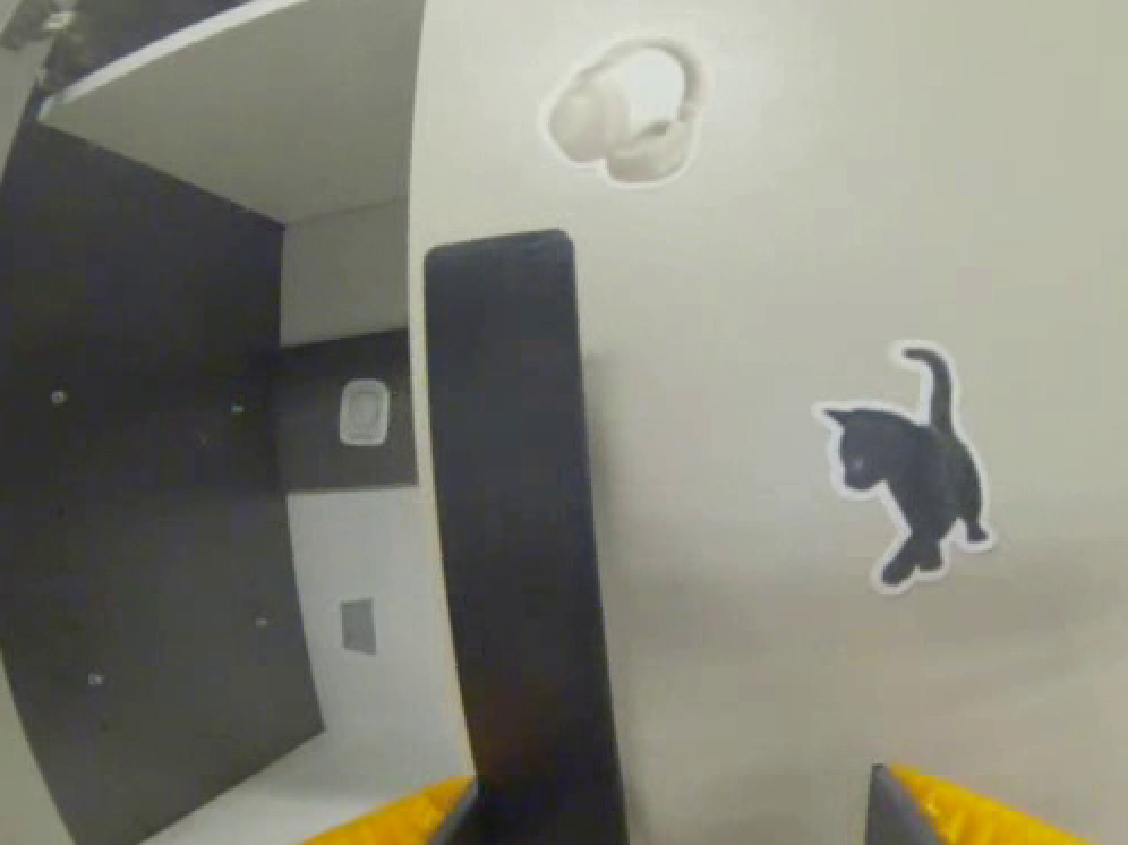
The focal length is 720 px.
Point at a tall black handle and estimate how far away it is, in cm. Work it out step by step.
Position in the image: (519, 594)
Endpoints: (441, 561), (595, 547)
Apparent size = sqrt((595 - 441)^2 + (561 - 547)^2) = 155 px
Real size ≈ 2.9 cm
Distance from the camera = focal length * real size / apparent size = 720 * 2.9 / 155 = 13.5 cm
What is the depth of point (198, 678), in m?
0.357
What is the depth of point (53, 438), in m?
0.261
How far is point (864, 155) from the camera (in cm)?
15.2
